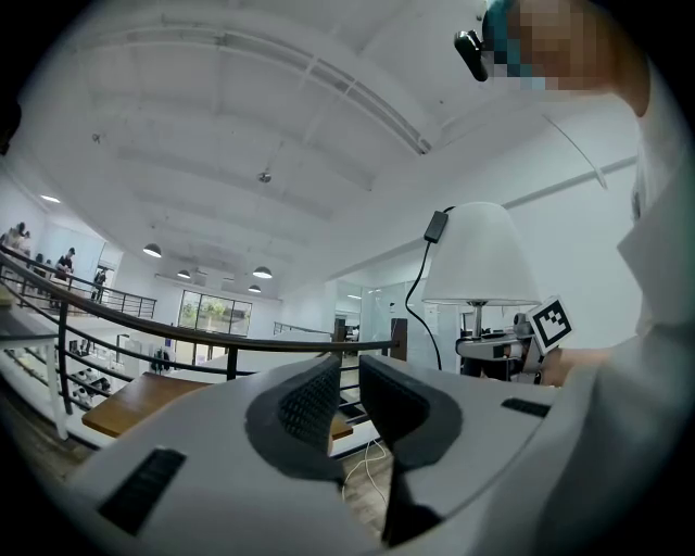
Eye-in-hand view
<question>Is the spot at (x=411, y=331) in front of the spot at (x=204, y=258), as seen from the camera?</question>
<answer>yes</answer>
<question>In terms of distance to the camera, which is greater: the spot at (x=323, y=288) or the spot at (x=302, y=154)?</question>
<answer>the spot at (x=323, y=288)</answer>
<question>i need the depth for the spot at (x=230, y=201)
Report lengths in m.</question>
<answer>3.06 m</answer>
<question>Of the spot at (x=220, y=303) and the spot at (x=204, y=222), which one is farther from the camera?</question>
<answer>the spot at (x=220, y=303)</answer>
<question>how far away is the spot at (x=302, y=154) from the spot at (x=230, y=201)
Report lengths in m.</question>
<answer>2.15 m</answer>
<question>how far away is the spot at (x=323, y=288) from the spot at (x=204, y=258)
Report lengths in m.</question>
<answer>4.90 m</answer>
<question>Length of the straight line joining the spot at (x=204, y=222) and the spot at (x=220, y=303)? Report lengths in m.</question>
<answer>3.43 m</answer>
